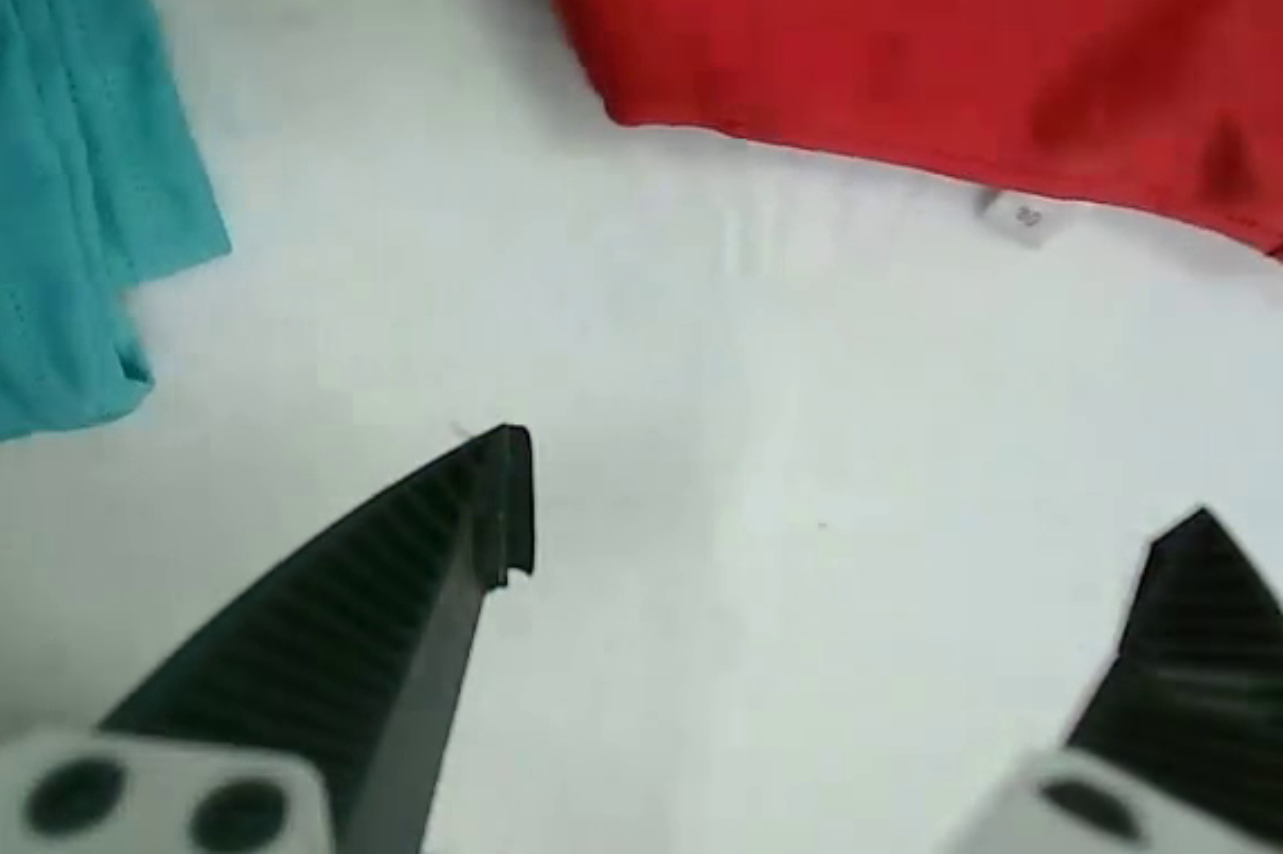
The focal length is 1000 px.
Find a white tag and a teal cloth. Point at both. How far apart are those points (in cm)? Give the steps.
White tag: at (1027, 217), depth ≈ 18.2 cm
Teal cloth: at (27, 177), depth ≈ 17.6 cm
Gap in the image plane ≈ 17.7 cm
Depth gap = 18.2 − 17.6 = 0.6 cm
Total distance = √(gap in the image plane² + depth gap²) = √(17.7² + 0.6²) = 17.7 cm
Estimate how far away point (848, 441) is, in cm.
20.1
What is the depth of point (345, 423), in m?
0.204
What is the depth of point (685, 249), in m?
0.188
